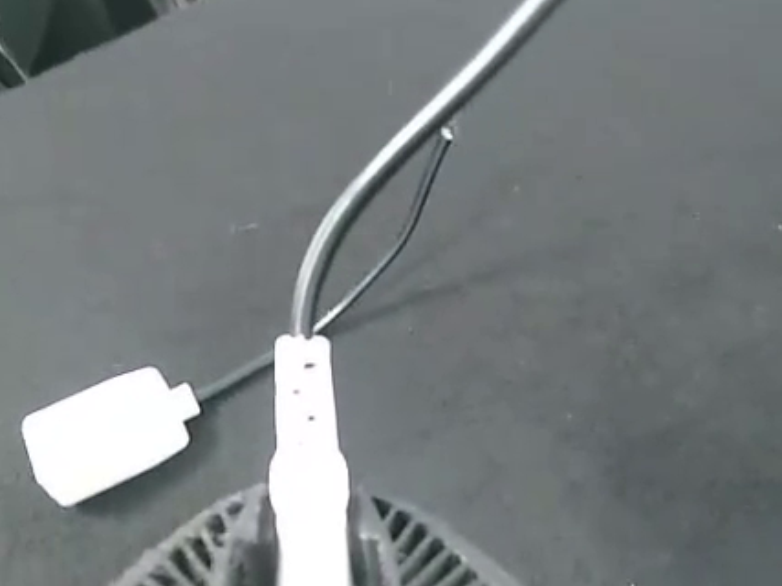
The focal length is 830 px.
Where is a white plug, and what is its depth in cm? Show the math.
Location: (103, 436)
Edges: (31, 468), (195, 395)
Span in the image = √((195 − 31)² + (468 − 395)²) = 180 px
Physical span ≈ 5.8 cm
Distance = focal length × physical span ÷ span in the image = 830 × 5.8 ÷ 180 = 26.7 cm
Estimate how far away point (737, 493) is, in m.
0.23
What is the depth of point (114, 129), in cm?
38.2
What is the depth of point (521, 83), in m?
0.32
